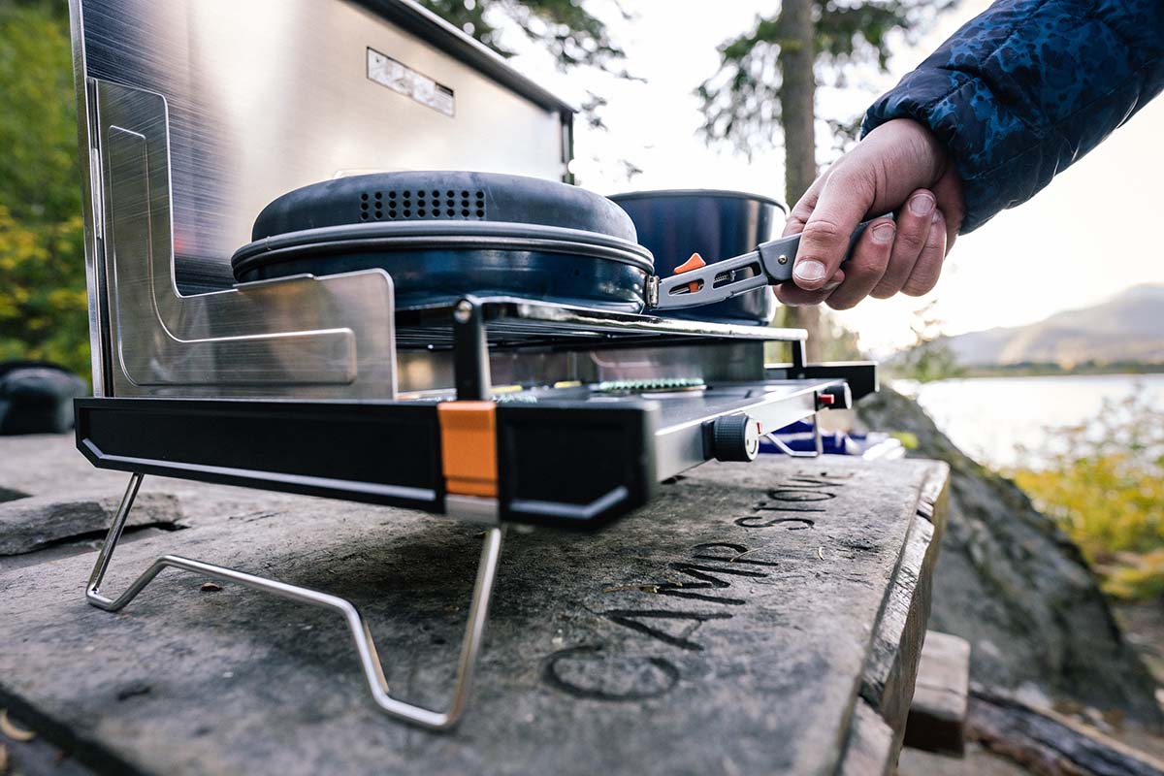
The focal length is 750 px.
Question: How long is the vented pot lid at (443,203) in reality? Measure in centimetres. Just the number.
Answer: 19.1

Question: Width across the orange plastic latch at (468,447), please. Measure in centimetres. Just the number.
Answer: 2.2

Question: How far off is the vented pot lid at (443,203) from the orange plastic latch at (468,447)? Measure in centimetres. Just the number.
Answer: 15.6

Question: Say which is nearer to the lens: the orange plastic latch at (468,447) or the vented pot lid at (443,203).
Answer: orange plastic latch

